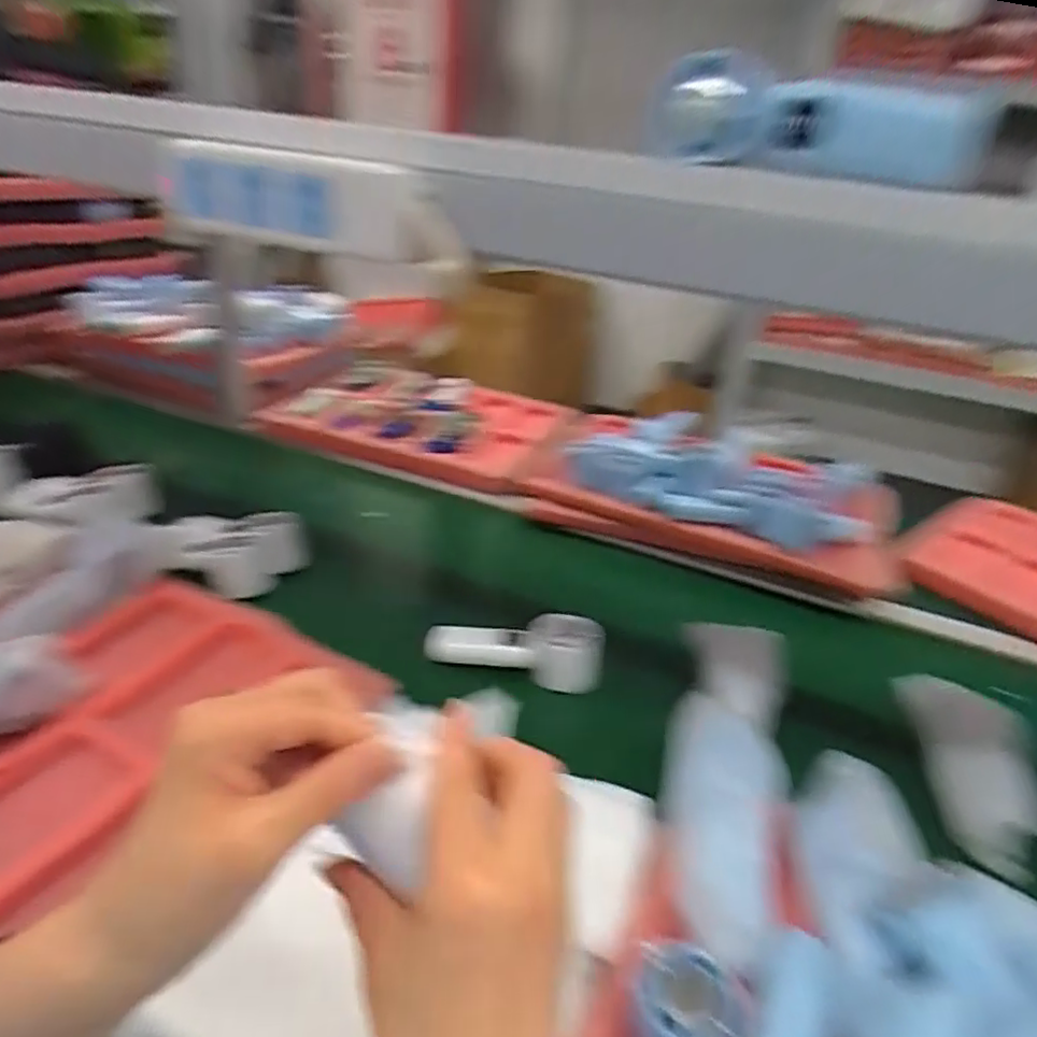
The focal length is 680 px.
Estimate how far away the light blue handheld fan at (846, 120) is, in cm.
36.8
